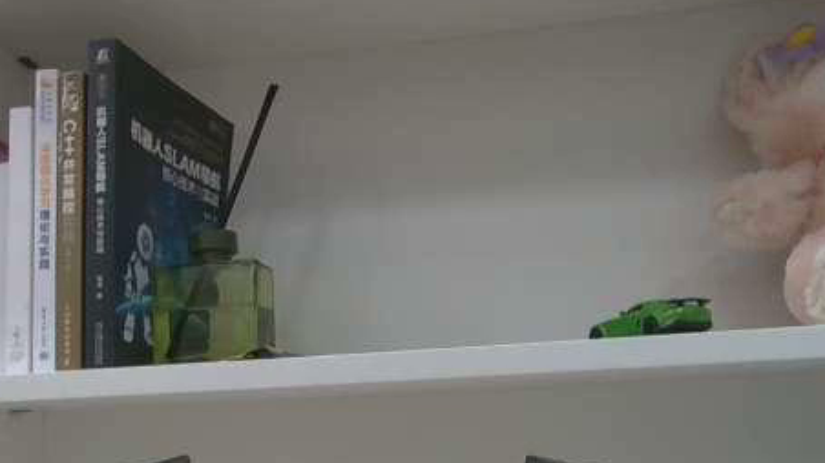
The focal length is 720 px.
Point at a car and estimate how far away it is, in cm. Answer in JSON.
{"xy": [652, 318], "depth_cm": 42.5}
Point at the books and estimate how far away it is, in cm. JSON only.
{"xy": [72, 221], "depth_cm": 53.0}
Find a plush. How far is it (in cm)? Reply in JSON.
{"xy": [824, 166], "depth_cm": 53.8}
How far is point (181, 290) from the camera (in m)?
0.575
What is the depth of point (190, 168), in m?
0.644
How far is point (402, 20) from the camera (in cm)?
66.2
